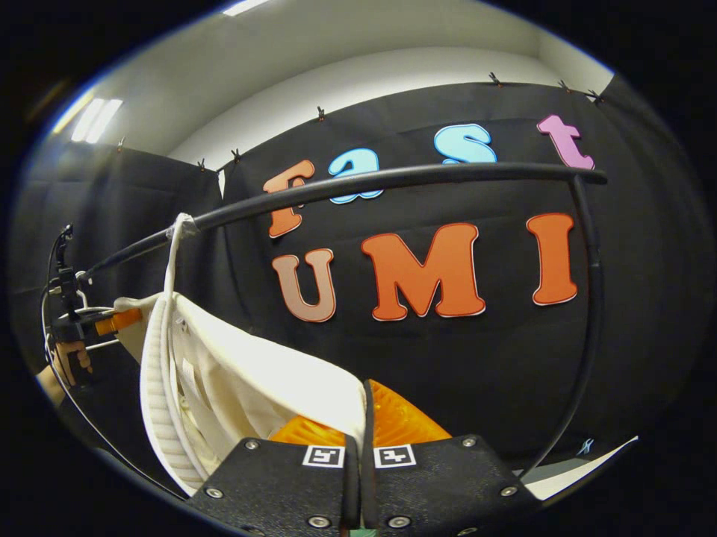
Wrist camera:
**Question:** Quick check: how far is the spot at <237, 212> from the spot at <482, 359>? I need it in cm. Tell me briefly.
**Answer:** About 77.4 cm, straight-line.

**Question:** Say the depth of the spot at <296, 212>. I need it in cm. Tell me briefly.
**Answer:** 95.2 cm, roughly.

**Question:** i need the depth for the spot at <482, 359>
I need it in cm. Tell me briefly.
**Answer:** Maybe 63.6 cm.

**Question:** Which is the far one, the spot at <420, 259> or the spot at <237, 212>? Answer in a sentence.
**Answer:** The spot at <420, 259> is farther.

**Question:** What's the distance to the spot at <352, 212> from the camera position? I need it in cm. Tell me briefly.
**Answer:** Somewhere near 83.5 cm.

